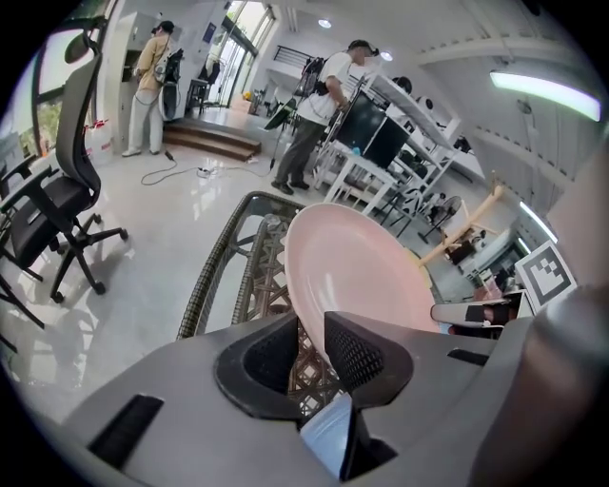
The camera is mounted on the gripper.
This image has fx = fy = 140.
Question: Need depth of the point at 380,194 from the camera.
Answer: Roughly 1436 mm.

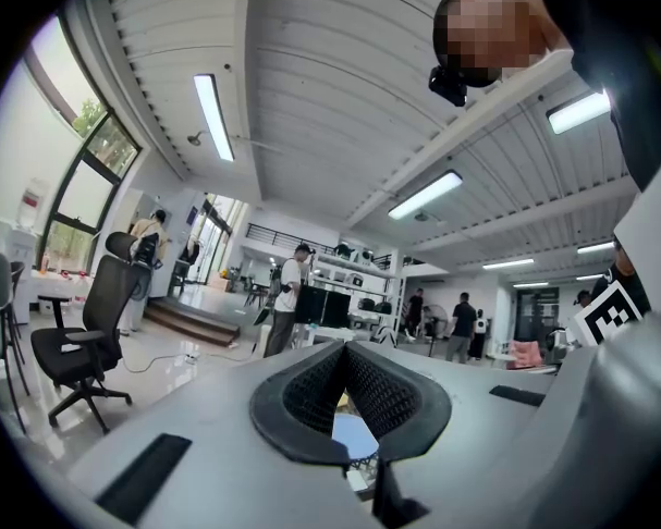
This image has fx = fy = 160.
Question: Need depth of the point at 313,317 from the camera.
Answer: Roughly 1966 mm.

